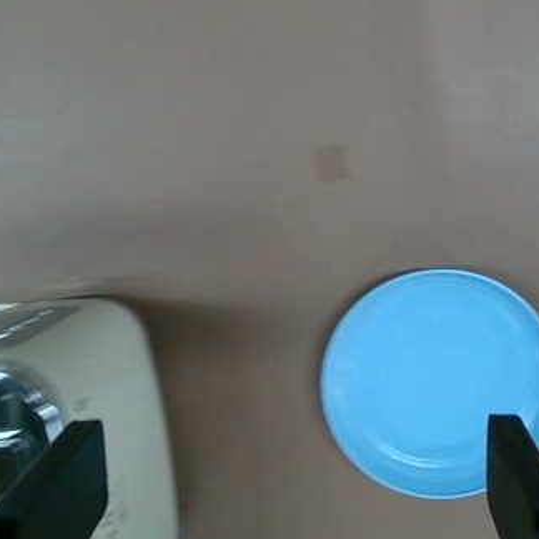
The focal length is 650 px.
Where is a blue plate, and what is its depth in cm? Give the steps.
Position in the image: (438, 351)
Edges: (345, 453), (533, 308)
Size in pixels = √((533 − 345)² + (453 − 308)²) = 237 px
Physical size ≈ 20.1 cm
Distance = focal length × physical size ÷ size in pixels = 650 × 20.1 ÷ 237 = 55.1 cm
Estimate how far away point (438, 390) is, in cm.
55.6
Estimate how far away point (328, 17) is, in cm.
53.9
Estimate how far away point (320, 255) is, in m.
0.554
